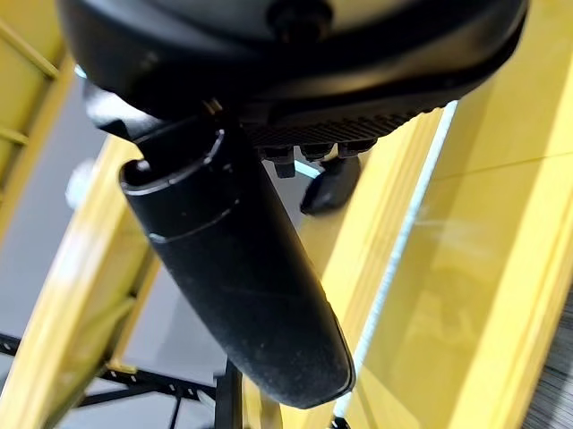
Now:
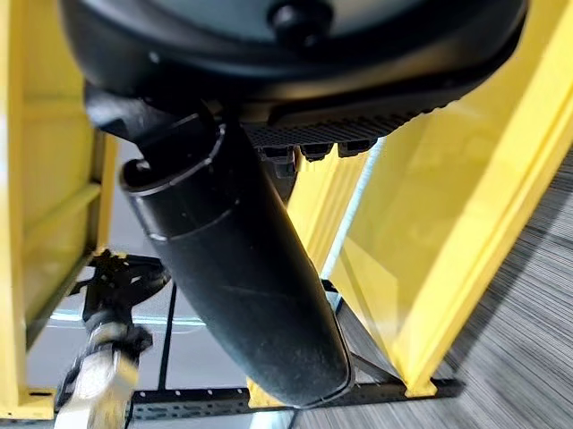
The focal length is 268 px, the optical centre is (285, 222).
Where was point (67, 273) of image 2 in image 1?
[79, 384]
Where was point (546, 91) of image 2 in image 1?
[528, 242]
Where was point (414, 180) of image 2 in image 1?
[425, 310]
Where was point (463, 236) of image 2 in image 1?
[481, 375]
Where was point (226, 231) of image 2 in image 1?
on the gripper
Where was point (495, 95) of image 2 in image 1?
[485, 241]
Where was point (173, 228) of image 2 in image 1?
on the gripper
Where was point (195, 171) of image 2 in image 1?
on the gripper
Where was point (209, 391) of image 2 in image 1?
out of view
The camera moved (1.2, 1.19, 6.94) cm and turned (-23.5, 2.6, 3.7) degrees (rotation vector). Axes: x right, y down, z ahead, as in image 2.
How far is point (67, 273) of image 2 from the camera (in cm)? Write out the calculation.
In image 1: (79, 384)
Lens distortion: small
With the camera's turn undone = (79, 384) rotated by (23.5, -2.6, -3.7) degrees = (98, 272)
Shift in x = 98 - 67 = 31 px
Pixels from centre = 98 - 285 = -187 px
Depth = (focal length * move right - pixels from centre * move ahead) / shift = (268 * 1.2 - (-187) * 6.94) / 31 = (321.6 - (-1297.78)) / 31 = 1619.38 / 31 = 52.2 cm
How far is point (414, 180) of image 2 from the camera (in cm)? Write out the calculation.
In image 1: (425, 310)
Lens distortion: small
With the camera's turn undone = (425, 310) rotated by (23.5, -2.6, -3.7) degrees = (406, 188)
Shift in x = 406 - 414 = -8 px, too small to triangulate
Estimated depth: about 63.4 cm
